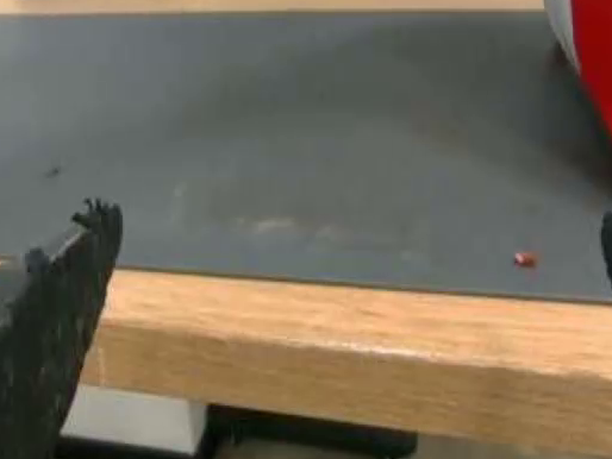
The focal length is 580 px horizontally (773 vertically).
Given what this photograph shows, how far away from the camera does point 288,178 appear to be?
313 millimetres

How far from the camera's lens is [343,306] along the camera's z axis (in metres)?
0.23

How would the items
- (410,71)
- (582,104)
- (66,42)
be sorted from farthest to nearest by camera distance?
(66,42) → (410,71) → (582,104)

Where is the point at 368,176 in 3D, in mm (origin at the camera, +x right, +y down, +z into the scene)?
(33, -21, 308)

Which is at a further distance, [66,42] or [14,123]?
[66,42]

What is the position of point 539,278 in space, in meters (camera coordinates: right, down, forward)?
(0.095, 0.015, 0.233)

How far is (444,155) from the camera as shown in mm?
323

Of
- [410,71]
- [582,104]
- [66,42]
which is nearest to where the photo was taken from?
[582,104]

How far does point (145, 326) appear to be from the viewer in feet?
0.78

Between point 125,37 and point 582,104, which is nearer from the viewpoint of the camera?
point 582,104

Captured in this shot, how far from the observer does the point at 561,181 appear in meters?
0.29

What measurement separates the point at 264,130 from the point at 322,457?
953mm

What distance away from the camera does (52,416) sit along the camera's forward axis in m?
0.10

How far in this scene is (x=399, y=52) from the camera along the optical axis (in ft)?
1.55

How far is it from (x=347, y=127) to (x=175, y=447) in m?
0.97

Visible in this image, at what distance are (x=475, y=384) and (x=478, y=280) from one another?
36 millimetres

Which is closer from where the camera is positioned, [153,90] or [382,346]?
[382,346]

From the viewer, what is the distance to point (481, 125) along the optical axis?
352 millimetres

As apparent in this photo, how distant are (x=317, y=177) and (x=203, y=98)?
141 mm

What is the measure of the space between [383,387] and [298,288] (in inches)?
1.85

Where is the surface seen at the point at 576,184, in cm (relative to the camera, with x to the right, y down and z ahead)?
(13.6, -1.7, 28.8)

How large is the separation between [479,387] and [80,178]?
23.1 centimetres

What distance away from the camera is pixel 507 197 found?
28.4 cm
